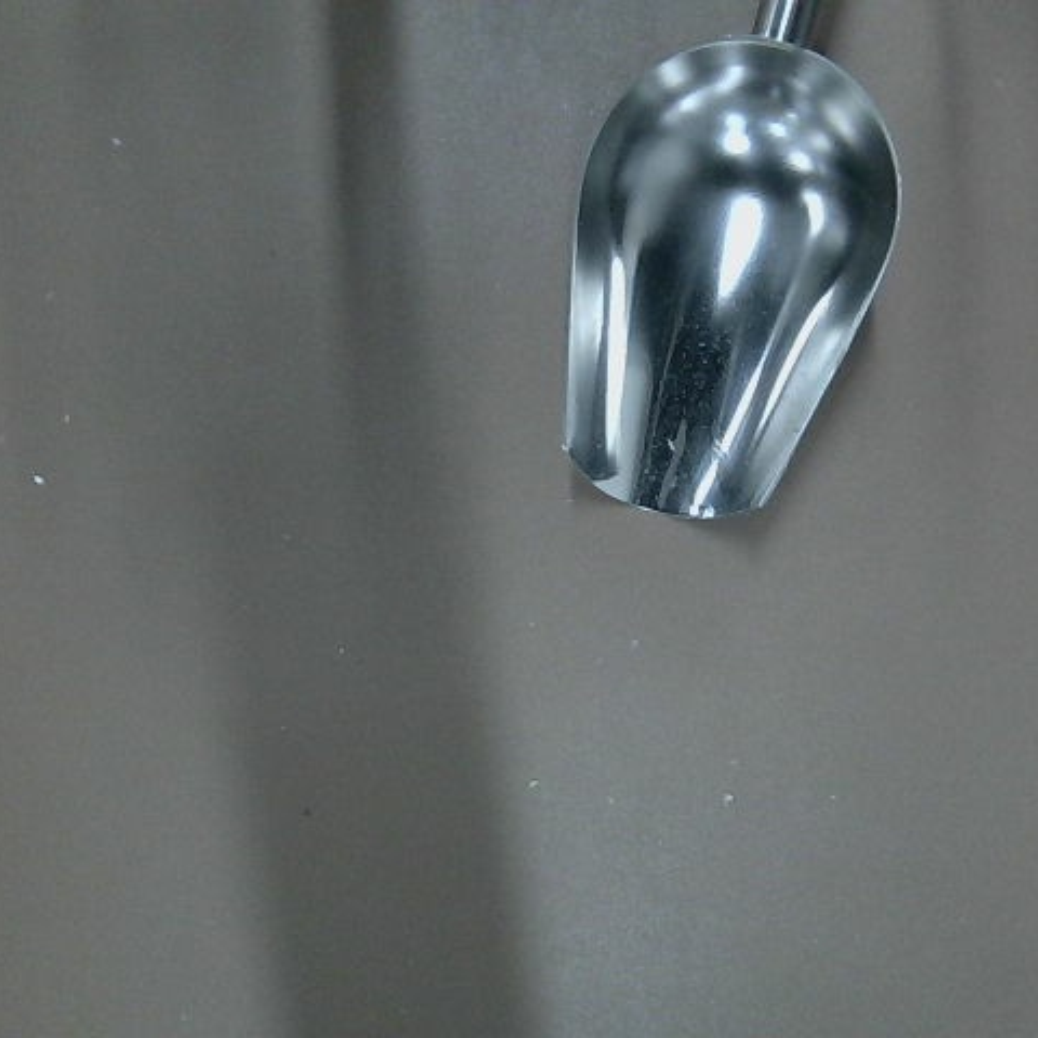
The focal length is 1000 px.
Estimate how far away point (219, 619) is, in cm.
34.3
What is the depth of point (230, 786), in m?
0.34
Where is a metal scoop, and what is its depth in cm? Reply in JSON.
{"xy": [736, 221], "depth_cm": 31.0}
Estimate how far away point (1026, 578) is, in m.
0.34
